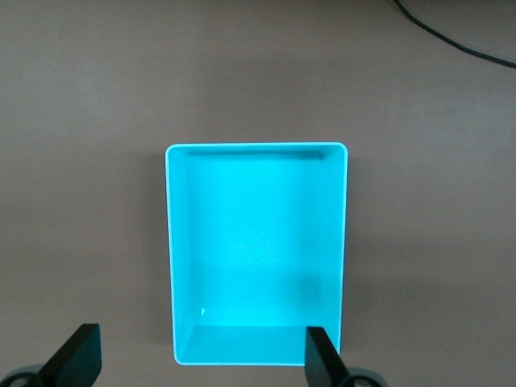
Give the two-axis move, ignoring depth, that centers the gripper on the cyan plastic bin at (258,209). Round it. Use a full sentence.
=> Depth aside, aligning with the cyan plastic bin at (258,209) needs a move of 0.06m to the right and 0.01m up.
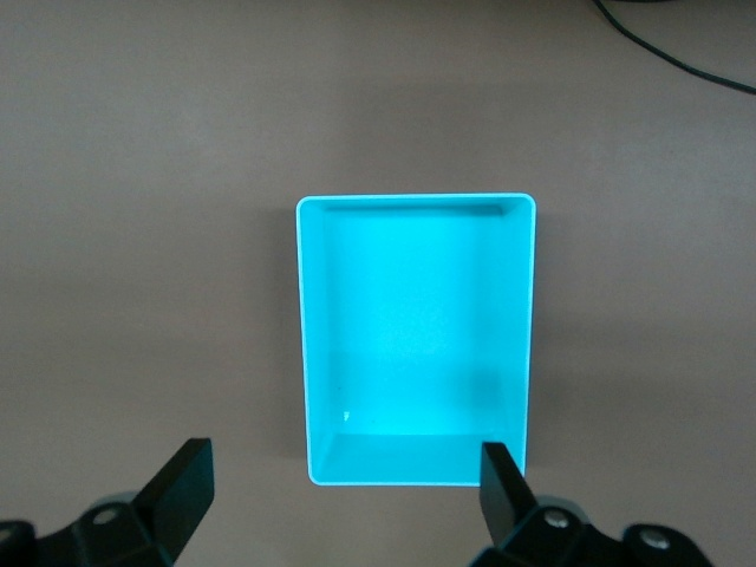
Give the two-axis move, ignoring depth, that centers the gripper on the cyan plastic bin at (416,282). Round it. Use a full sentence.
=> Depth aside, aligning with the cyan plastic bin at (416,282) needs a move of 0.06m to the right and 0.02m up.
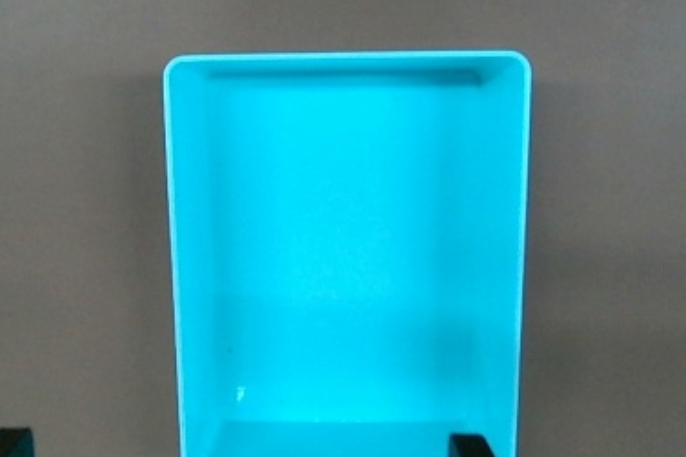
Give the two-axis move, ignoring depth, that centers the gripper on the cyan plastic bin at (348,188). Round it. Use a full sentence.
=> Depth aside, aligning with the cyan plastic bin at (348,188) needs a move of 0.06m to the right and 0.02m up.
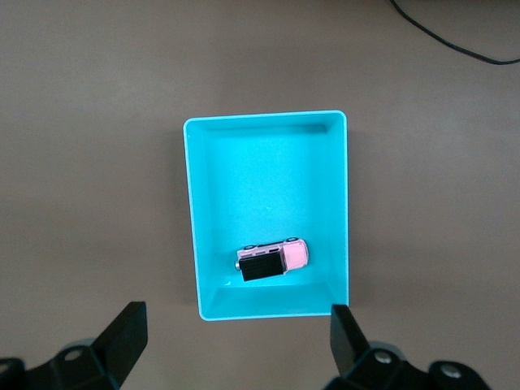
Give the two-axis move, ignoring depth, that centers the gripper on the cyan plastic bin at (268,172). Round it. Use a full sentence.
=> Depth aside, aligning with the cyan plastic bin at (268,172) needs a move of 0.03m to the right and 0.05m up.
